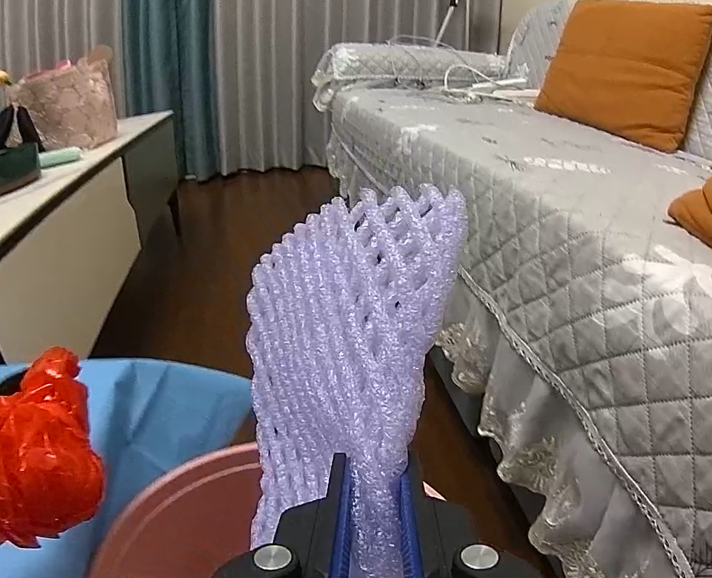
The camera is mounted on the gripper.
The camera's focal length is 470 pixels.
**Question:** Camera-to-white sideboard located at (14, 236) range (centimetres)? Use a full sentence.
**Answer:** The distance between the camera and the white sideboard located at (14, 236) comes out to 40.2 cm.

**Question:** Could you check if the pink bin located at (158, 502) is closer to the camera than 65 cm? Yes or no?
**Answer:** yes

**Question:** Give me the range from the camera to the grey sofa located at (681, 326). Measure in centimetres. Use a full sentence.
**Answer:** The photo places the grey sofa located at (681, 326) at a depth of 24.9 cm.

**Question:** Using depth, how far is the white sideboard located at (14, 236) from the pink bin located at (158, 502) (centimetres)? Use a full sentence.
**Answer:** The segment joining the white sideboard located at (14, 236) and the pink bin located at (158, 502) has a length of 33.0 cm.

**Question:** camera to point (186, 457) distance pls
Measure in centimetres. Tell me briefly.
**Answer:** The photo places point (186, 457) at a depth of 38.2 cm.

**Question:** Depth estimate for point (13, 144), please. Measure in centimetres. Tell me briefly.
**Answer:** The z-distance from the camera to point (13, 144) is 65.3 cm.

**Question:** Let me know the depth of point (196, 119). Measure in centimetres. Tell me briefly.
**Answer:** The depth of point (196, 119) is 192.1 cm.

